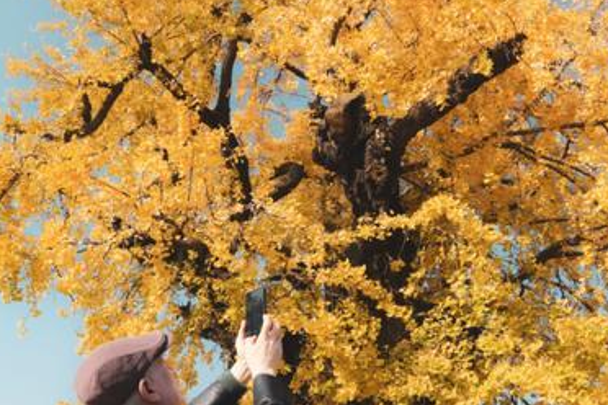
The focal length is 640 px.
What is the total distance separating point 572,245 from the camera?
8661mm

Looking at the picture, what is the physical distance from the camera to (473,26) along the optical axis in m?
7.69

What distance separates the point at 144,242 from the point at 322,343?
270 centimetres

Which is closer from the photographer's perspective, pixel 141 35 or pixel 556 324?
pixel 556 324

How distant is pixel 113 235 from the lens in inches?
281

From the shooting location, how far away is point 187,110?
8.64 meters

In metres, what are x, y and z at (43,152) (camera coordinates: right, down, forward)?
(-3.17, -0.59, 8.07)

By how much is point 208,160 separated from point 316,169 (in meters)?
3.22

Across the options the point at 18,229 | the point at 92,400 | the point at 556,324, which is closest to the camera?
the point at 92,400

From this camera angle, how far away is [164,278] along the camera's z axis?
25.5ft

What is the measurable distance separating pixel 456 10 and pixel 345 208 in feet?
12.0

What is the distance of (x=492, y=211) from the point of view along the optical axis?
31.3 ft

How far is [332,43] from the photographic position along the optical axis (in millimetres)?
8748

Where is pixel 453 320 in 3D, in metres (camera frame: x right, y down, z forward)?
(1.81, 1.44, 7.58)

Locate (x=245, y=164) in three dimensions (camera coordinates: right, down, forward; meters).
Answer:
(-0.81, -0.53, 9.18)

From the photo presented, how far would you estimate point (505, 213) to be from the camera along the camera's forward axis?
9.38m

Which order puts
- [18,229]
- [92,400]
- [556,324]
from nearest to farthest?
1. [92,400]
2. [556,324]
3. [18,229]

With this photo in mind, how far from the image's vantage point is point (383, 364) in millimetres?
7315

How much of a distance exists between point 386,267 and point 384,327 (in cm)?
86

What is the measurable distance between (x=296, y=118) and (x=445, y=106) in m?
3.54

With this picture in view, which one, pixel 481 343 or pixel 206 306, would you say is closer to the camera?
pixel 481 343

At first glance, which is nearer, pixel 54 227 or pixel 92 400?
pixel 92 400

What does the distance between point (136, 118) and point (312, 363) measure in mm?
4993
